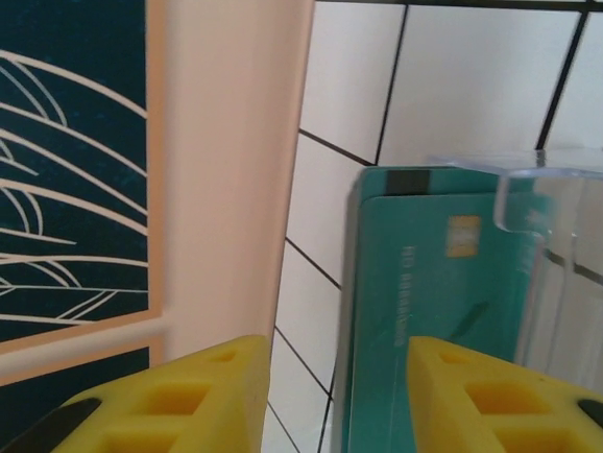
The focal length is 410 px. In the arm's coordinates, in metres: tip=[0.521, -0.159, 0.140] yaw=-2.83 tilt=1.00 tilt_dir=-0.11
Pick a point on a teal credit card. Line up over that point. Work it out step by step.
Teal credit card: pixel (439, 272)
Spot straight below the gripper: (383, 340)
Gap right in the picture ≈ 0.004 m
Gap up in the picture ≈ 0.016 m
Picture right, in the arm's axes = (cos(yaw), sin(yaw)) = (cos(-2.83), sin(-2.83)) = (-0.952, -0.307)
Picture up, in the arm's axes = (-sin(yaw), cos(yaw)) = (0.307, -0.952)
Move = gap right · picture right + gap up · picture up = 0.004 · (-0.952, -0.307) + 0.016 · (0.307, -0.952) = (0.001, -0.016) m
Goal = tip + move = (0.521, -0.159) + (0.001, -0.016) = (0.522, -0.175) m
Length of the move = √(0.001² + (-0.016)²) = 0.016 m
Lined up already (within 0.02 m)? 0.016 < 0.02, so yes
